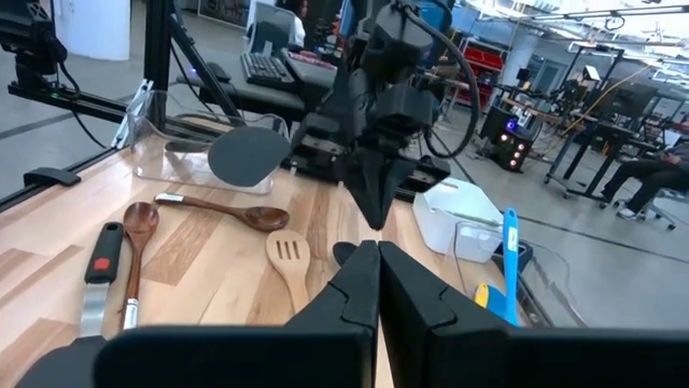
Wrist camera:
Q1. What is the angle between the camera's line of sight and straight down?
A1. around 66°

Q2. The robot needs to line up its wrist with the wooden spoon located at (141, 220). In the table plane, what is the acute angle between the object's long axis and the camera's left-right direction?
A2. around 61°

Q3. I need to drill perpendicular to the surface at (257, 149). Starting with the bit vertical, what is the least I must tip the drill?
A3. around 44°

